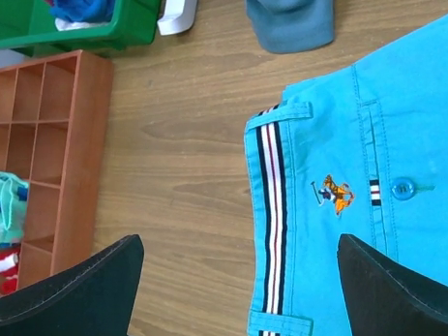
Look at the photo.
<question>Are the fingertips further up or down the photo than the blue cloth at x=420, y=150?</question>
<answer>down</answer>
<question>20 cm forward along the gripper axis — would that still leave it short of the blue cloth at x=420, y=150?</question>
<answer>no</answer>
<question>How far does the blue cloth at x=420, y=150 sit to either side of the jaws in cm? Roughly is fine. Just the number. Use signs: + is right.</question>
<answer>12</answer>
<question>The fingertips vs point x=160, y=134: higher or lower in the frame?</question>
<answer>lower</answer>
